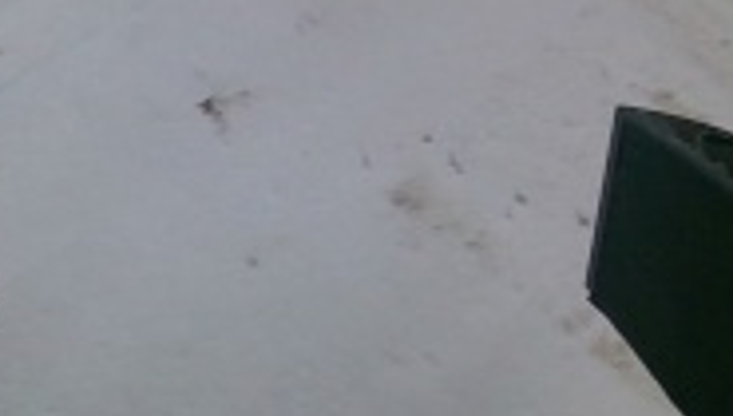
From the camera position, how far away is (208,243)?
0.181 metres

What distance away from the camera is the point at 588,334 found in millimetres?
185

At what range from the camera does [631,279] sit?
0.351ft

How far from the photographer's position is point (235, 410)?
16.1 cm

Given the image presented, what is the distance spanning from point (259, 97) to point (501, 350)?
0.263 ft

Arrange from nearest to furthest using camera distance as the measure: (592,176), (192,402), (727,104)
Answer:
(192,402) → (592,176) → (727,104)

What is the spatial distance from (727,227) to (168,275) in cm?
11.3

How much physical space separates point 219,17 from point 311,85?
0.033 meters

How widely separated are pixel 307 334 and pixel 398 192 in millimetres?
42

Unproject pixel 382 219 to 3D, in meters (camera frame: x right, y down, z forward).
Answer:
(0.003, 0.002, 0.192)

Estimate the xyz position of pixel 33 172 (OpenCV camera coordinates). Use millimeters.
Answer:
(-74, -8, 183)

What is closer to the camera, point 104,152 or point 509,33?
point 104,152

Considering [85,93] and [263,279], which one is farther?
[85,93]

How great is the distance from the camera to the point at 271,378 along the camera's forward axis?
0.166 m

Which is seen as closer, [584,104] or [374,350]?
[374,350]

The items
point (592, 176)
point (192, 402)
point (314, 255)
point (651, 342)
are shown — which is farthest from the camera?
point (592, 176)

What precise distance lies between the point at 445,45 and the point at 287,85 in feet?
0.147

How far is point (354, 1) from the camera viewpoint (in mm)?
233

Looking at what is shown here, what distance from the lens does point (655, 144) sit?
0.102 m

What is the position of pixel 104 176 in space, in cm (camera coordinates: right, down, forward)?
(-5.8, -0.7, 18.6)

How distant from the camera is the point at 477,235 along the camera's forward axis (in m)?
0.194

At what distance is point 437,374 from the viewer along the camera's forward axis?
0.570 feet

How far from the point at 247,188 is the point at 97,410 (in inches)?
2.34
